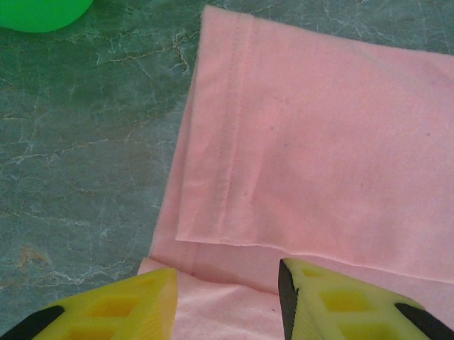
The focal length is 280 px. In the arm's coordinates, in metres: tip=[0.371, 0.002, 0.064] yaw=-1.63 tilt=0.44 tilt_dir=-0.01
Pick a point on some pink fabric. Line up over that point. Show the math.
Pink fabric: at (314, 154)
Where the gripper would land: (230, 237)
Offset right in the picture ~ 0.044 m
Offset up in the picture ~ 0.042 m
Picture right, in the arm's axes = (cos(yaw), sin(yaw)) = (cos(-1.63), sin(-1.63)) = (-0.059, -0.998)
Picture up, in the arm's axes = (-sin(yaw), cos(yaw)) = (0.998, -0.059)
Move = offset right * picture right + offset up * picture up = 0.044 * (-0.059, -0.998) + 0.042 * (0.998, -0.059) = (0.039, -0.046) m
Target = tip + move = (0.371, 0.002) + (0.039, -0.046) = (0.410, -0.044) m
Length of the move = sqrt(0.039**2 + (-0.046)**2) = 0.060 m
Already lined up (within 0.02 m)? 0.060 >= 0.02, so no
